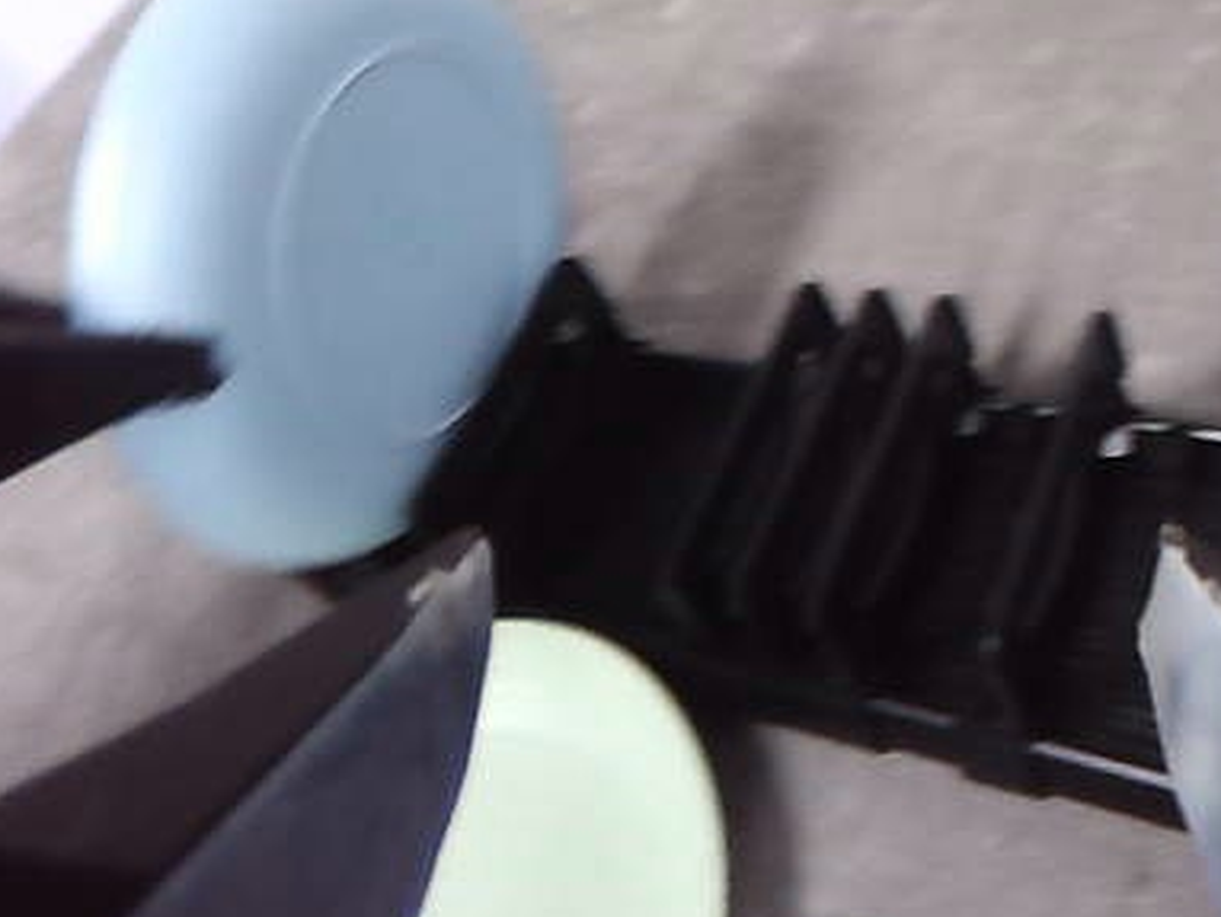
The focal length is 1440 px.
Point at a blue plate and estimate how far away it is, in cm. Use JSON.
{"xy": [321, 180], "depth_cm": 38.7}
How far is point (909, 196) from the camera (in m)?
0.56
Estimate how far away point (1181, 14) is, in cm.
56.6
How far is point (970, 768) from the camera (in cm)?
40.4
